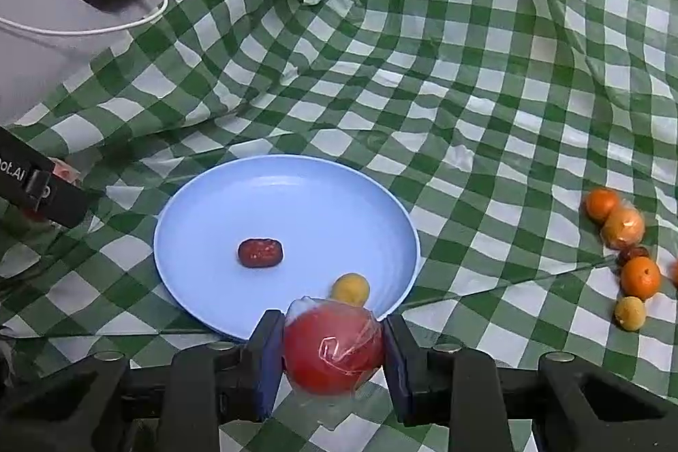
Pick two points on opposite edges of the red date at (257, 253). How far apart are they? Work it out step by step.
Real span ≈ 3.5 cm
Edge pixels: (236, 253), (283, 253)
Span in pixels = 283 - 236 = 47 px
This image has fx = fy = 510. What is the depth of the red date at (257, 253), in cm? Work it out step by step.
Depth = focal length × real span / span in pixels = 510 × 3.5 / 47 = 38.0 cm
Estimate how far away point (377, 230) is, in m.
0.416
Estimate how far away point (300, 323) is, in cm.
13.4
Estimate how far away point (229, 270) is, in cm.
37.6
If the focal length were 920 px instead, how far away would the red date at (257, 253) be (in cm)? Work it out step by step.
Depth = focal length × real span / span in pixels = 920 × 3.5 / 47 = 68.5 cm
